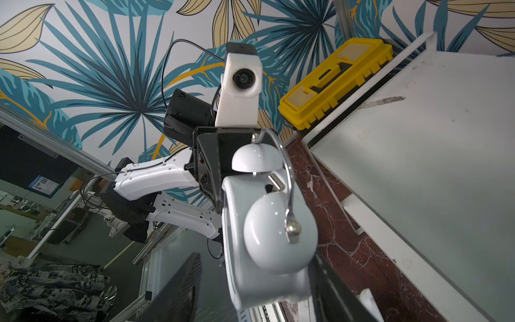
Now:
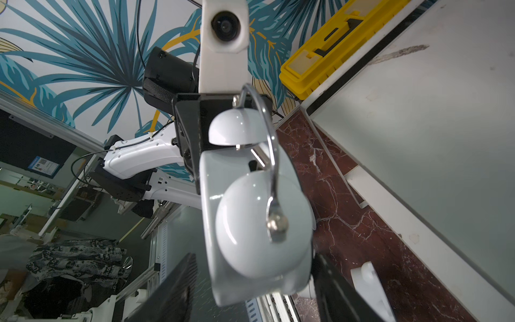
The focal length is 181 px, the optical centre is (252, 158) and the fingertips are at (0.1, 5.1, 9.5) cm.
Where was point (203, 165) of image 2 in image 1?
[228, 187]
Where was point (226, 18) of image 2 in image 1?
[244, 73]
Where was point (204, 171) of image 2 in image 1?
[230, 192]
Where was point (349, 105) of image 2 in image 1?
[344, 141]
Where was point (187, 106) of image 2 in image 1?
[207, 138]
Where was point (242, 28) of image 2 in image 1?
[256, 80]
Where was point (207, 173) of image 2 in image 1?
[233, 194]
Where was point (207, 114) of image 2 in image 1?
[223, 145]
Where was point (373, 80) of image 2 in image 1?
[363, 122]
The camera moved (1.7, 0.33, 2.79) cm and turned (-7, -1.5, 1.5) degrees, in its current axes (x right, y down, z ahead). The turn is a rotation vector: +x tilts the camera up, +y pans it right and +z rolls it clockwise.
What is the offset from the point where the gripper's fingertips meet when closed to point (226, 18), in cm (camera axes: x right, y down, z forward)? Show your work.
Same point in image 1: (244, 73)
Lens distortion: small
Without the rotation = (244, 73) rotated by (7, 1.5, -1.5) degrees = (246, 45)
Shift in y = 45 - 18 = 27 px
Pixels from centre = 45 - 158 = -113 px
Depth = (focal length * move down - pixels from centre * move ahead) / shift = (181 * 0.33 - (-113) * 2.79) / 27 = (59.73 - (-315.27)) / 27 = 375 / 27 = 13.9 cm
Right of the camera: about -2.0 cm
Down from the camera: about -10.0 cm
Offset = (right, down, depth) - fingertips = (-2.0, -10.0, 13.9) - (0.1, 5.1, 9.5) = (-2.1, -15.1, 4.4) cm
Would closing now pinch that exact spot? no
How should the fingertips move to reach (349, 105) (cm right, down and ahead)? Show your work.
Same point in image 1: (344, 141)
Lens distortion: small, but non-square pixels can throw off triangulation
Depth by eye: about 20.2 cm
Right of the camera: about 10.8 cm
Down from the camera: about -5.5 cm
Offset = (right, down, depth) - fingertips = (10.8, -5.5, 20.2) - (0.1, 5.1, 9.5) = (10.7, -10.6, 10.7) cm
Would closing now pinch that exact spot? no
